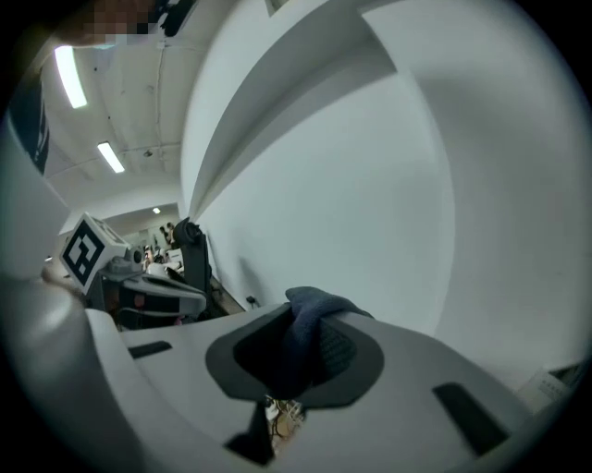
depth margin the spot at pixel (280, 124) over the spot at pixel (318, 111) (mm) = 109
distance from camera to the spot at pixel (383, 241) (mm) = 307
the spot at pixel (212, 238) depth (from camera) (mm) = 1732
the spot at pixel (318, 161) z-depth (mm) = 376
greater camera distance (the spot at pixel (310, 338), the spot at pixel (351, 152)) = spot at pixel (351, 152)
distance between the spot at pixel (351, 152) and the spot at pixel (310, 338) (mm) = 376
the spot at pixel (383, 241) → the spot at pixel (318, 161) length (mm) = 283
